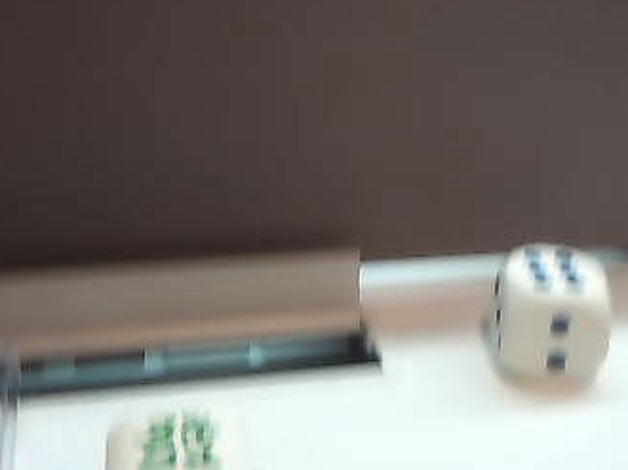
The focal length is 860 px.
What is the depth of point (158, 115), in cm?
71.2
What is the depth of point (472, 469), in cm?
60.2
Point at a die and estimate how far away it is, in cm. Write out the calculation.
Pixel: (547, 320)
Edge pixels: (546, 377), (555, 246)
Size in pixels = √((555 − 546)² + (377 − 246)²) = 131 px
True size ≈ 11.0 cm
Depth = focal length × true size / size in pixels = 860 × 11.0 / 131 = 72.2 cm
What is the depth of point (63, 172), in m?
0.719
